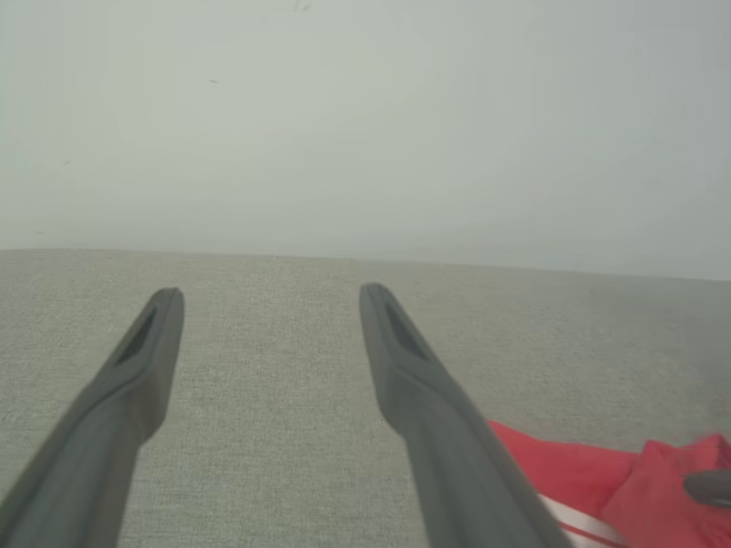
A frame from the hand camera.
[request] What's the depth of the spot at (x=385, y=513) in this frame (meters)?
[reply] It's 0.243 meters away.
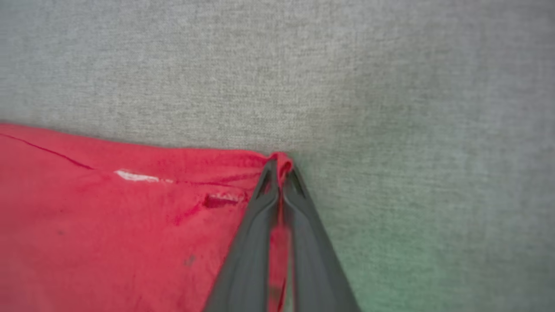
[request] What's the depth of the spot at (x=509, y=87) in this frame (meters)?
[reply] It's 0.076 meters away.
